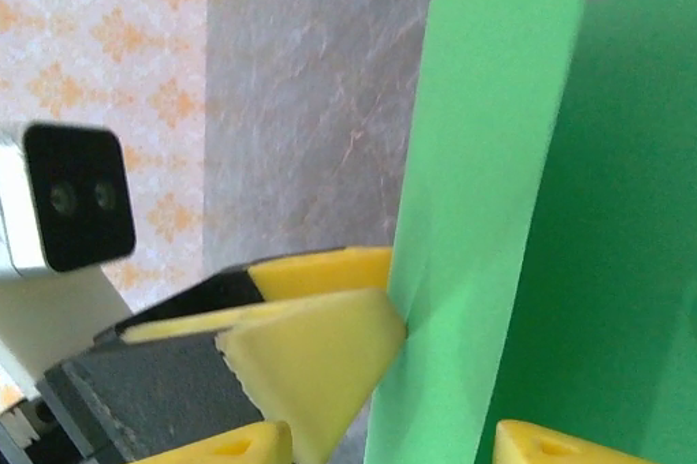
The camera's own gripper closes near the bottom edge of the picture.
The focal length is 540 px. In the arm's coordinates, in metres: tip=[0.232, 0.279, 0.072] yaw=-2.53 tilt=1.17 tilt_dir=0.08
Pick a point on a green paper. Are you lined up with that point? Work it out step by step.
Green paper: at (494, 66)
Spot straight below the gripper: (604, 409)
Error right in the picture ~ -0.003 m
Error up in the picture ~ 0.073 m
Picture right, in the arm's axes = (cos(yaw), sin(yaw)) = (cos(-2.53), sin(-2.53)) = (-0.819, -0.574)
Picture up, in the arm's axes = (-sin(yaw), cos(yaw)) = (0.574, -0.819)
Move = error right * picture right + error up * picture up = -0.003 * (-0.819, -0.574) + 0.073 * (0.574, -0.819) = (0.044, -0.058) m
Goal = tip + move = (0.232, 0.279) + (0.044, -0.058) = (0.276, 0.221) m
Distance to move = sqrt(0.044**2 + (-0.058)**2) = 0.073 m
Lined up (within 0.02 m)? 0.073 >= 0.02, so no
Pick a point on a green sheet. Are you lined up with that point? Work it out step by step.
Green sheet: at (664, 339)
Spot straight below the gripper: (604, 409)
Error right in the picture ~ 0.013 m
Error up in the picture ~ 0.017 m
Picture right, in the arm's axes = (cos(yaw), sin(yaw)) = (cos(-2.53), sin(-2.53)) = (-0.819, -0.574)
Picture up, in the arm's axes = (-sin(yaw), cos(yaw)) = (0.574, -0.819)
Move = error right * picture right + error up * picture up = 0.013 * (-0.819, -0.574) + 0.017 * (0.574, -0.819) = (-0.001, -0.021) m
Goal = tip + move = (0.232, 0.279) + (-0.001, -0.021) = (0.231, 0.258) m
Distance to move = sqrt((-0.001)**2 + (-0.021)**2) = 0.021 m
Lined up (within 0.02 m)? 0.021 >= 0.02, so no
